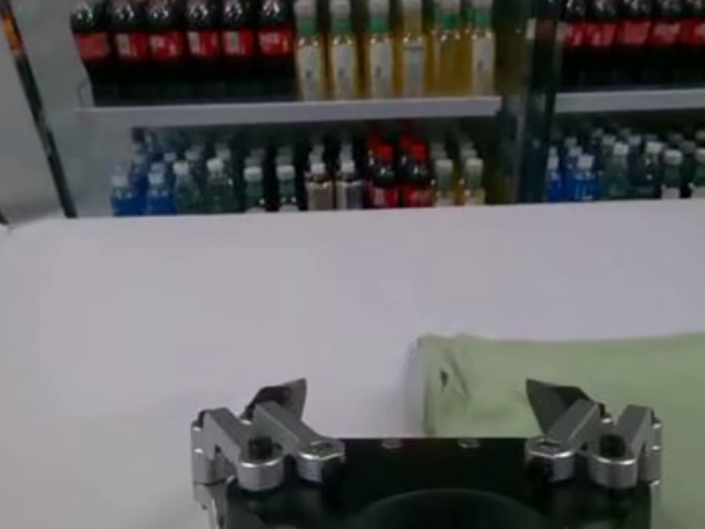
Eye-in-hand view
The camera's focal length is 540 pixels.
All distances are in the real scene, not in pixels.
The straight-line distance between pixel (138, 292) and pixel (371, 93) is 0.865 metres.
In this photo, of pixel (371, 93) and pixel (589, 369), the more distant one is pixel (371, 93).
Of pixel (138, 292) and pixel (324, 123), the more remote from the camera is pixel (324, 123).
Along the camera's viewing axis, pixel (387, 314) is 0.356 metres out.
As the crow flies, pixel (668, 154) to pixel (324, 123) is 0.846 metres.
